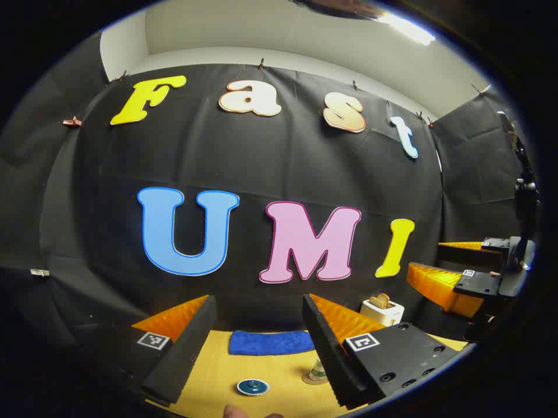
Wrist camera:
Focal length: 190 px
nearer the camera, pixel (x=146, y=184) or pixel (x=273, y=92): pixel (x=146, y=184)
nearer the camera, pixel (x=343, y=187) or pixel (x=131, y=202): pixel (x=131, y=202)
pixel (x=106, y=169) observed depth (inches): 16.9
